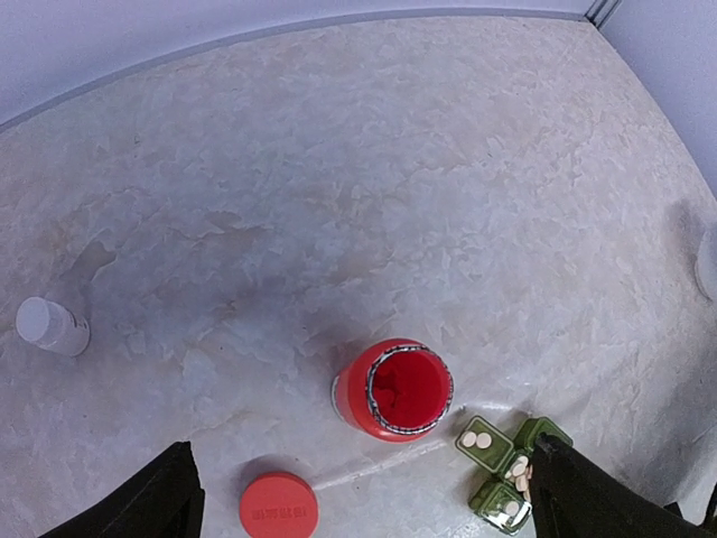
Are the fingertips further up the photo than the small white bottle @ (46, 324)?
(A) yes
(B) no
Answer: (B)
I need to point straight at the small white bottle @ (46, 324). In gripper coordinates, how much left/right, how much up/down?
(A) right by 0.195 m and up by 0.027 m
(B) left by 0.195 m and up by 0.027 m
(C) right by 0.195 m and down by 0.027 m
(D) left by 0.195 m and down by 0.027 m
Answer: (D)
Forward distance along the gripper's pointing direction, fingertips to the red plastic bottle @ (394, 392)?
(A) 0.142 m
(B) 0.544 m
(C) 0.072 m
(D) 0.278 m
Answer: (C)
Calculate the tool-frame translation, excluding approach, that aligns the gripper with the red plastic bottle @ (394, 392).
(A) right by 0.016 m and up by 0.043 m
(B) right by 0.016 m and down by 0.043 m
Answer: (B)
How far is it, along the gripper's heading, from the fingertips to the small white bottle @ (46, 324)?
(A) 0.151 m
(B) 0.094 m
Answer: (B)
